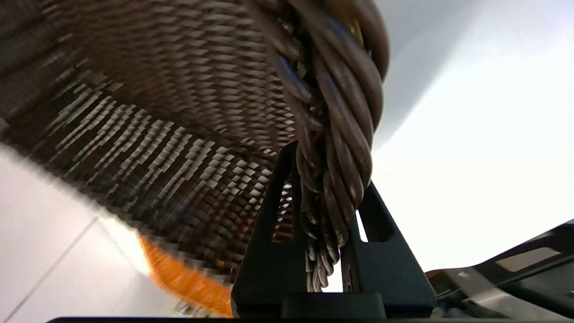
In terms of distance from the camera, by what margin does the point at (496, 139) exceed the point at (502, 49) (centimeters)? Format: JSON

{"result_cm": 5.0}

Quick one: the point at (490, 188) or the point at (500, 21), which is farther out from the camera? Format: JSON

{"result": "point at (490, 188)"}

Distance from camera: which is greater, the point at (502, 32) or the point at (433, 124)? Format: JSON

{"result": "point at (433, 124)"}

Estimate the camera's range to the point at (473, 93). Answer in centimeters. Format: JSON

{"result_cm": 23.9}

